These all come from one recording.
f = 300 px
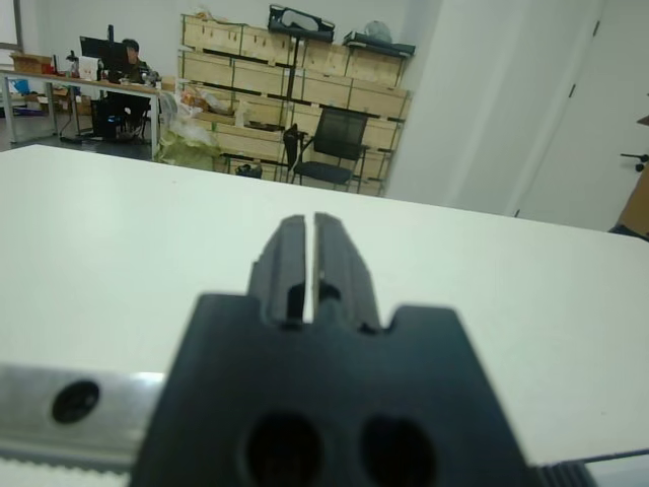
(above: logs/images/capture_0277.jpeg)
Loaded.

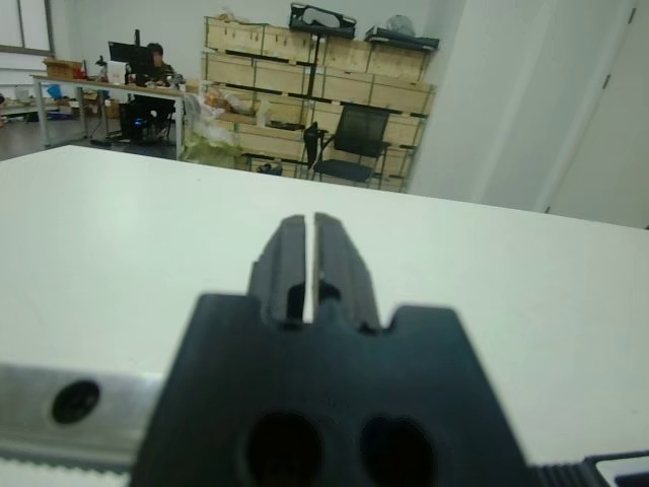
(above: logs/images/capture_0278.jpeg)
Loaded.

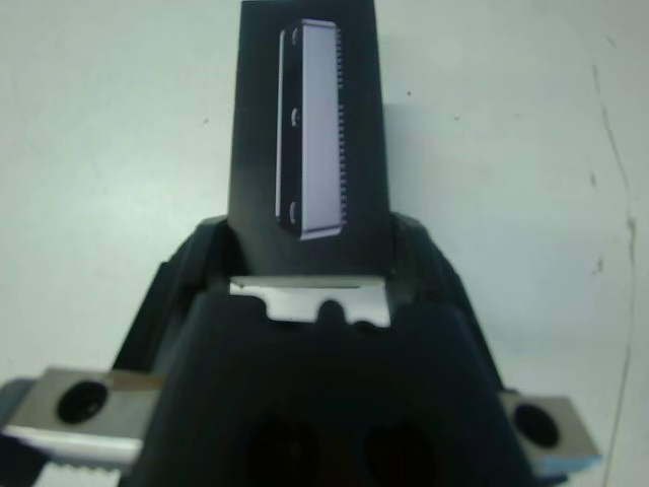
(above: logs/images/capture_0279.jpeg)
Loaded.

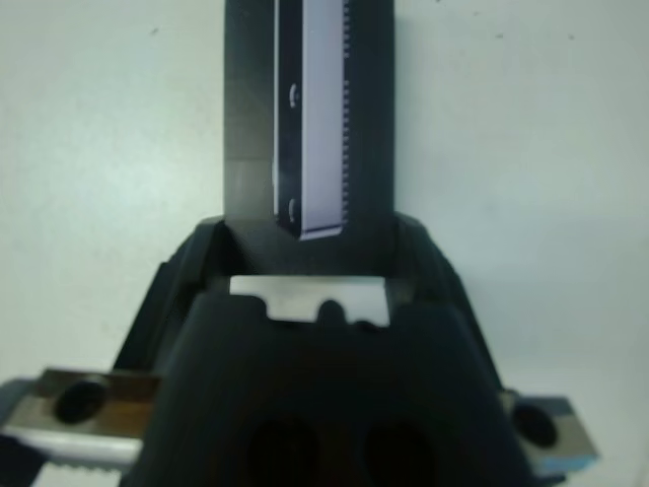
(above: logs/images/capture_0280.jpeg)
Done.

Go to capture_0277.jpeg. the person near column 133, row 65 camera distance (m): 2.69
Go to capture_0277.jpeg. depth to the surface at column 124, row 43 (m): 2.63
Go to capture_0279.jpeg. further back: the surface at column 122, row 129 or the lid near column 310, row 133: surface at column 122, row 129
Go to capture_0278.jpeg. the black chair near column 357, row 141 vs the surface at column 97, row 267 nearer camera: surface at column 97, row 267
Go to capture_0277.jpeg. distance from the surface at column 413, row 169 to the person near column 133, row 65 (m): 2.69
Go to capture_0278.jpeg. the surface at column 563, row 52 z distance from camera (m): 1.85
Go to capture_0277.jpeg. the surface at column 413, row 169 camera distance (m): 2.64
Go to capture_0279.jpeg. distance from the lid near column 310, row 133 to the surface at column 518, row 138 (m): 0.14
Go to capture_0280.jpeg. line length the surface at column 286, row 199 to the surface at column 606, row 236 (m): 0.15
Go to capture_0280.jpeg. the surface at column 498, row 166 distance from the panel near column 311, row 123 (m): 0.09
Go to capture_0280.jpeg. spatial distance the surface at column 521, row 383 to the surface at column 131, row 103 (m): 0.20
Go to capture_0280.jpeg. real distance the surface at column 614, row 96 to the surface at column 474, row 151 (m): 0.08
